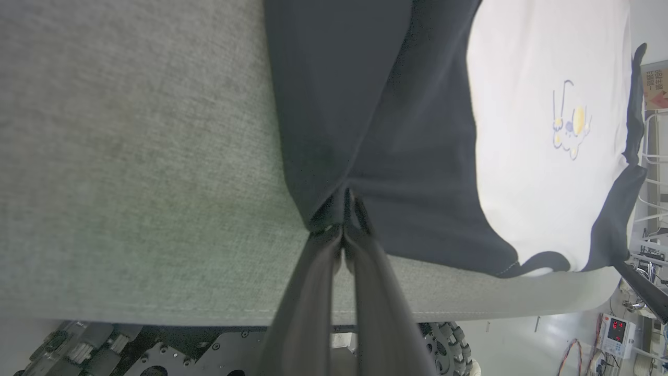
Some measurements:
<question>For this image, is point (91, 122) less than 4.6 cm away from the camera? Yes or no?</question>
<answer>No</answer>
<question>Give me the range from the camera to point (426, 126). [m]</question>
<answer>Its depth is about 0.14 m.</answer>
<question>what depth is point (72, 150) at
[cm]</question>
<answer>About 8 cm from the camera.</answer>
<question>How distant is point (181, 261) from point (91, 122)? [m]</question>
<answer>Around 0.06 m, point to point.</answer>
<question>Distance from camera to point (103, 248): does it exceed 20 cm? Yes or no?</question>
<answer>No</answer>
